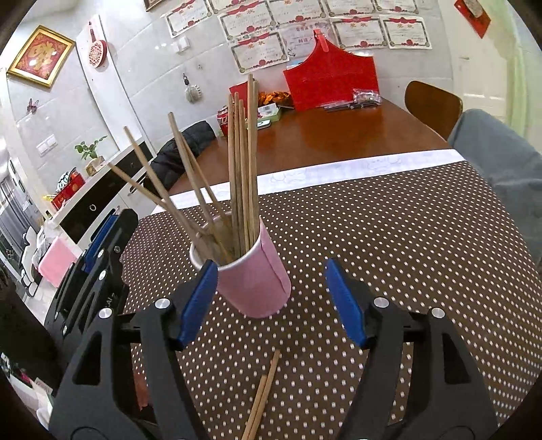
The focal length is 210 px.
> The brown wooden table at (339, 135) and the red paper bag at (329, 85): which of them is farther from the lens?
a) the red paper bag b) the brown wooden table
a
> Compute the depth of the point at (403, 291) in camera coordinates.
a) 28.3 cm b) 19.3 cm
b
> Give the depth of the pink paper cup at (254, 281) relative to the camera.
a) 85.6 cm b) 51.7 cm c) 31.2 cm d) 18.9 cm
d
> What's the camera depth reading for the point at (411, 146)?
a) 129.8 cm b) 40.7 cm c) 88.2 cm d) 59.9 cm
b
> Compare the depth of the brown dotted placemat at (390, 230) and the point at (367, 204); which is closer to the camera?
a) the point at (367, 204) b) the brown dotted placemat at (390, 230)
b
